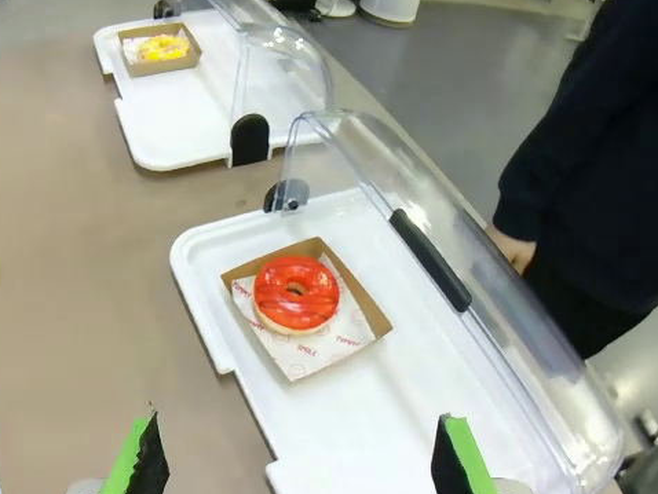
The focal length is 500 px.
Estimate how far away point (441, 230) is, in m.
0.375
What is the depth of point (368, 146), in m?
0.438
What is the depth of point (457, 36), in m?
2.938
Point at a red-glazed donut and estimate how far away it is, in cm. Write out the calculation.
Location: (295, 286)
Endpoints: (253, 295), (339, 295)
Size in the image = 339 - 253 = 86 px
Physical size ≈ 8.9 cm
Depth = focal length · physical size / size in the image = 500 · 8.9 / 86 = 51.7 cm
